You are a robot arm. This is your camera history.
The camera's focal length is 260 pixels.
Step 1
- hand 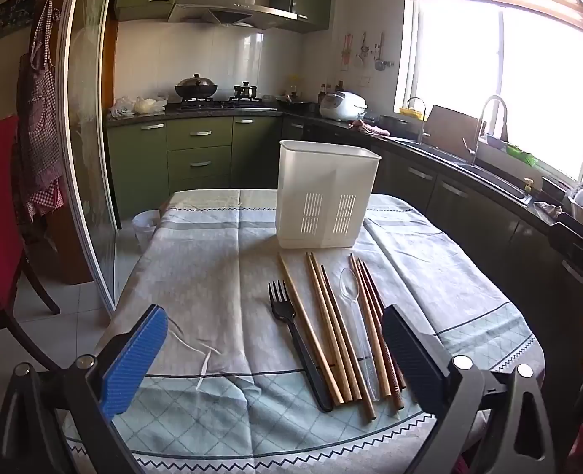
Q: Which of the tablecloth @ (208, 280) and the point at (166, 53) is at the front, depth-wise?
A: tablecloth @ (208, 280)
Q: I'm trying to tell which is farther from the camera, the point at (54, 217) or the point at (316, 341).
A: point at (54, 217)
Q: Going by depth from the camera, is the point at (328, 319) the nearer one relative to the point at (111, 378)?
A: No
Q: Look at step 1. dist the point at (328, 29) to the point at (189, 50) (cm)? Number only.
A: 122
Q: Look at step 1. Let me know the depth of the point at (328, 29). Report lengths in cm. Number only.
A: 174
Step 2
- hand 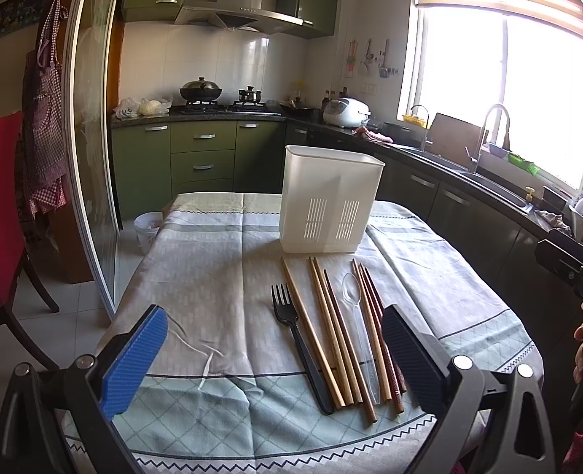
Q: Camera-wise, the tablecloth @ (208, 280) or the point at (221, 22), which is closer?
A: tablecloth @ (208, 280)
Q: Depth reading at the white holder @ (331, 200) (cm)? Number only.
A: 37
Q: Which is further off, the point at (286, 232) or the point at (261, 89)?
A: point at (261, 89)
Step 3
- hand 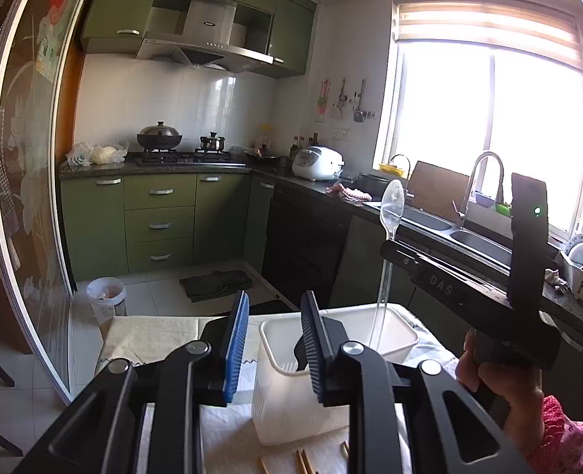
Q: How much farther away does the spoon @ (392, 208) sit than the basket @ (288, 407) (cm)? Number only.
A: 9
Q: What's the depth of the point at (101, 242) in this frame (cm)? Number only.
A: 126
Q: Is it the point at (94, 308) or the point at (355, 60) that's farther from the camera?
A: point at (355, 60)
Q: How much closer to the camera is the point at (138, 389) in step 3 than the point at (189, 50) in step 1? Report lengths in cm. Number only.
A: 155
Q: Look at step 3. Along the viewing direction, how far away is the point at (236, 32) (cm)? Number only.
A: 170
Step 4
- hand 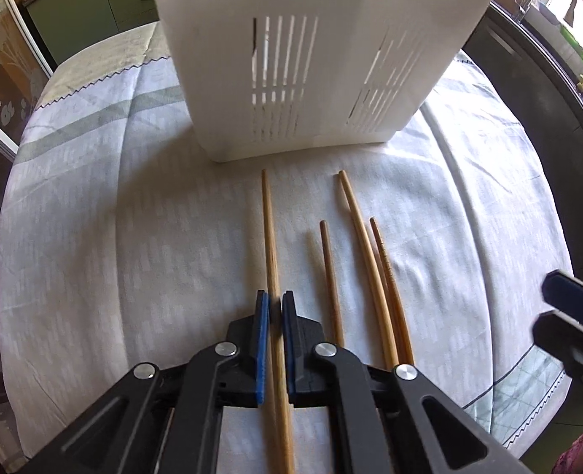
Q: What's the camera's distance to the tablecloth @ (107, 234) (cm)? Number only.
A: 13
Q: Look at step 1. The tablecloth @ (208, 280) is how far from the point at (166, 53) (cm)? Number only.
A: 214
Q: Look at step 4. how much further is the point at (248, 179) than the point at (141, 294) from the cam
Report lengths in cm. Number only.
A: 3
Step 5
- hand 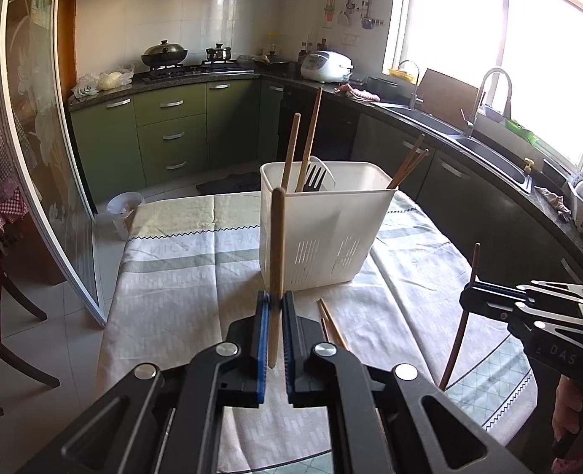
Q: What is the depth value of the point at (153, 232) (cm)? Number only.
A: 39
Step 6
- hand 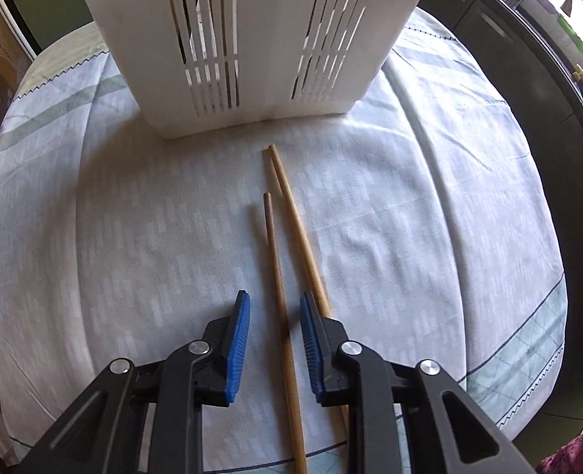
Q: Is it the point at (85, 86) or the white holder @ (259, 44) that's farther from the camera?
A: point at (85, 86)
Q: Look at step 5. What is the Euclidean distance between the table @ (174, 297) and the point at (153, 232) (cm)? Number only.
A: 14
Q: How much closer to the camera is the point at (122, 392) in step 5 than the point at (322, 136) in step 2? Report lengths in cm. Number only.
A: 148
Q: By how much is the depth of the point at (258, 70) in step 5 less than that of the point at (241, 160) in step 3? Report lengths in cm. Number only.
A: 31
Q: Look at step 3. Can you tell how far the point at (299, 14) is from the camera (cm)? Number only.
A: 158
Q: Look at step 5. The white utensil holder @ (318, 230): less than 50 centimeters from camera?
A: Yes
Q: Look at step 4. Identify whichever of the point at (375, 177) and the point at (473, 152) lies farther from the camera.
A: point at (473, 152)
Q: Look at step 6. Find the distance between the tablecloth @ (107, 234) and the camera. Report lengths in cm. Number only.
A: 12
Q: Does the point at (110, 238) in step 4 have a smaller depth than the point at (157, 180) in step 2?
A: Yes
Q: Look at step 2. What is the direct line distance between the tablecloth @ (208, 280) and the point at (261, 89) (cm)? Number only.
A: 228
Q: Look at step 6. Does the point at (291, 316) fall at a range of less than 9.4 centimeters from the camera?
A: No
